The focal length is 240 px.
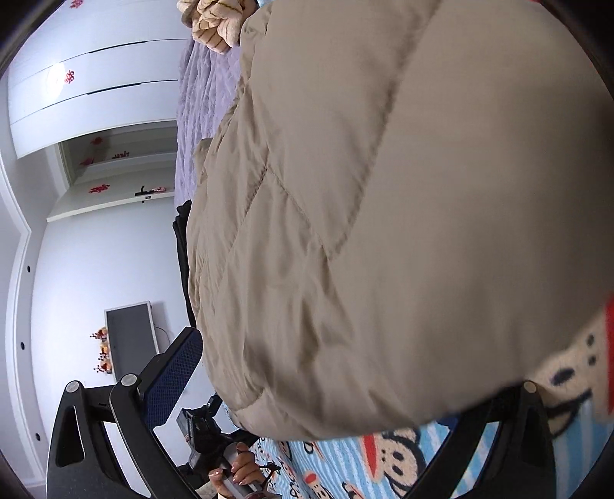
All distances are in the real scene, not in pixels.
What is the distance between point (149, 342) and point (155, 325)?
0.554ft

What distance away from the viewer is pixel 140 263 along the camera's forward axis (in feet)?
5.849

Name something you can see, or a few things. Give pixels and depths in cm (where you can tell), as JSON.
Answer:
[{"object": "jacket", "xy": [383, 191]}, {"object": "wall monitor", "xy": [130, 338], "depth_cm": 142.3}]

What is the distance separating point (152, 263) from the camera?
184.0 cm

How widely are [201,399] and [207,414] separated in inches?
59.25

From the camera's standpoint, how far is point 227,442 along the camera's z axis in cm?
28.9

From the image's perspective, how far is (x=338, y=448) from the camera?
0.175 m

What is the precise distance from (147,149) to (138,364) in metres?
3.254

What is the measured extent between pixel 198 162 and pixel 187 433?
40.4 cm

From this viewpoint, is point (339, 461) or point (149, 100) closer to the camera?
point (339, 461)

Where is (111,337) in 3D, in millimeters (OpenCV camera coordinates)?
(-1477, 586, 1335)

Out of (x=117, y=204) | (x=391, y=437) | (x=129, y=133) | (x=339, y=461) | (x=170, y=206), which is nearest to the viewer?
(x=391, y=437)

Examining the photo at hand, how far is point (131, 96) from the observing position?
46.17 inches

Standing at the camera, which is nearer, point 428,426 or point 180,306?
point 428,426

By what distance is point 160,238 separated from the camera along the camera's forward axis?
77.79 inches

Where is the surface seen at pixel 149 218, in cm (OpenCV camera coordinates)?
(-152.6, -44.0, 200.7)

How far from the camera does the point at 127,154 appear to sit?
273.7 cm

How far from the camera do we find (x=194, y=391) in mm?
1446
